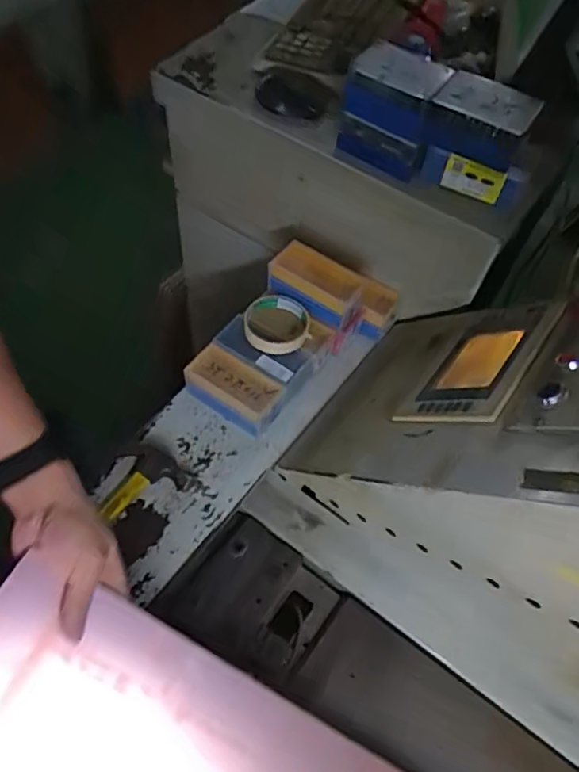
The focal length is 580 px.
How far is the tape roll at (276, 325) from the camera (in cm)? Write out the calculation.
Edges: (243, 325), (309, 325)
Actual span ≈ 8.9 cm
Apparent span = 309 − 243 = 66 px
Distance from the camera = focal length × actual span ÷ apparent span = 580 × 8.9 ÷ 66 = 78.2 cm
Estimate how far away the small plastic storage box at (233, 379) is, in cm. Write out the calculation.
Edges: (193, 359), (272, 408)
Actual span ≈ 12.0 cm
Apparent span = √((272 − 193)² + (408 − 359)²) = 93 px
Distance from the camera = focal length × actual span ÷ apparent span = 580 × 12.0 ÷ 93 = 74.8 cm
